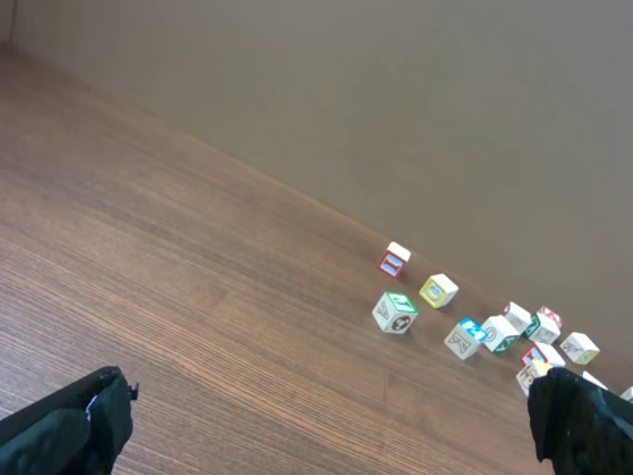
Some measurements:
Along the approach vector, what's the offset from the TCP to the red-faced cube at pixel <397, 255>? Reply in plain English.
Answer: Along the tool axis, the red-faced cube at pixel <397, 255> sits beyond the tool tip by 39.8 centimeters.
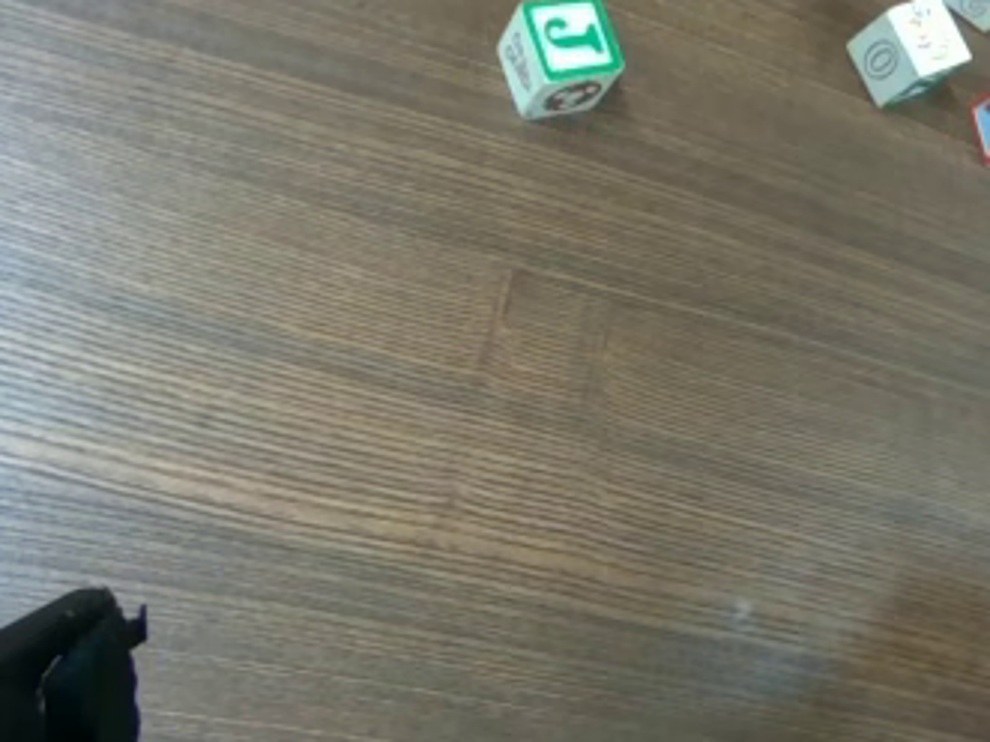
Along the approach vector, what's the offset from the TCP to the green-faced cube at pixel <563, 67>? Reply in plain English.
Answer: Along the tool axis, the green-faced cube at pixel <563, 67> sits beyond the tool tip by 24.7 centimeters.
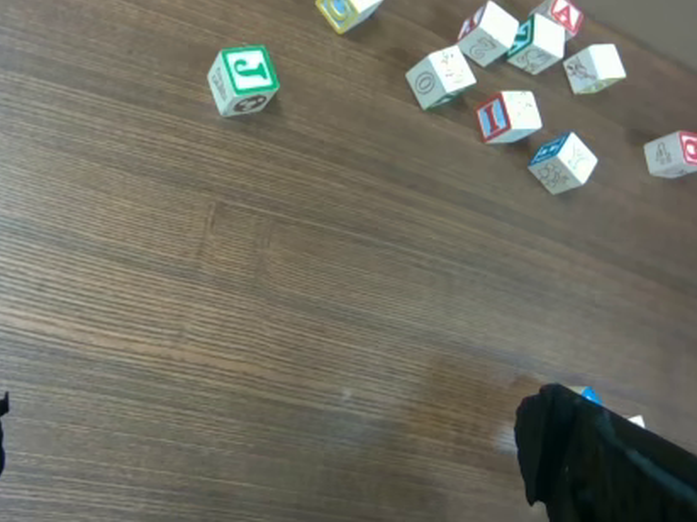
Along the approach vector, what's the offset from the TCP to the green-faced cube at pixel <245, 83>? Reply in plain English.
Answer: Along the tool axis, the green-faced cube at pixel <245, 83> sits beyond the tool tip by 24.9 centimeters.
